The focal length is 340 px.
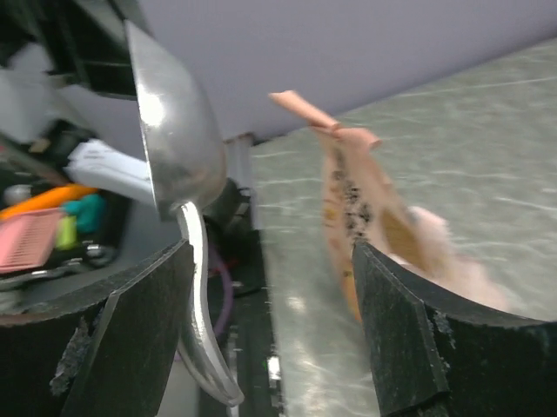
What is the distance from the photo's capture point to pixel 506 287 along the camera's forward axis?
0.428 metres

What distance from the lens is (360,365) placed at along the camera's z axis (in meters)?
0.425

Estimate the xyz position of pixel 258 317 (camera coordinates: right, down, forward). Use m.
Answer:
(-0.039, 0.165, 0.506)

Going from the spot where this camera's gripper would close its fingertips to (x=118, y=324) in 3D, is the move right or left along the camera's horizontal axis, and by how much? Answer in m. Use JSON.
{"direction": "left", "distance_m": 0.036}

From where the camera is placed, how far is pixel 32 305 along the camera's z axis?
0.658 m

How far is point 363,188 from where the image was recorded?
0.309 meters

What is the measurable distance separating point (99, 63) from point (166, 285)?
203 millimetres

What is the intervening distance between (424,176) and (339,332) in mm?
293

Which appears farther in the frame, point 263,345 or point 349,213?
point 263,345

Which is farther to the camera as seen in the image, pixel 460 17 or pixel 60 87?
pixel 460 17

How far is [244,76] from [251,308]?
0.446 meters

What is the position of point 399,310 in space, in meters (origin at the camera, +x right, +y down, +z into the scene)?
(0.030, 0.028, 0.091)

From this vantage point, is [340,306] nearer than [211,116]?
No

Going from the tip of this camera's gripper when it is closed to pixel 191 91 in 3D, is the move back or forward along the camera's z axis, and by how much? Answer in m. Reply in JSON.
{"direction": "forward", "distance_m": 0.027}

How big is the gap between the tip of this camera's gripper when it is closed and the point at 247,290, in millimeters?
403

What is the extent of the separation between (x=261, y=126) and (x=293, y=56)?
0.171 m

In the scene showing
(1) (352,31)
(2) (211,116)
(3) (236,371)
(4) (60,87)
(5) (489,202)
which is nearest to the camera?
(2) (211,116)

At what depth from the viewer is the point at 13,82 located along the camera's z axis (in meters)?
0.388

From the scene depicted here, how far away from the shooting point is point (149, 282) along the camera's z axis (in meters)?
0.102

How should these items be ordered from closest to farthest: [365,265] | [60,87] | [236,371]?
[365,265], [60,87], [236,371]

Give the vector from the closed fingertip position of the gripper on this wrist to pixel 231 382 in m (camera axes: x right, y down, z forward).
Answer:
(-0.015, 0.048, -0.021)

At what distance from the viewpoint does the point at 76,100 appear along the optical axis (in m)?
0.682

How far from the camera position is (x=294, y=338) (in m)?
0.472

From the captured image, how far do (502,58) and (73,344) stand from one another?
2.799 ft

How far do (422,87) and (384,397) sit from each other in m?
0.725

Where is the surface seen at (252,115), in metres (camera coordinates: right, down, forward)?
(-0.071, -0.199, 0.750)

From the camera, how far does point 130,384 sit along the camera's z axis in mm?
90
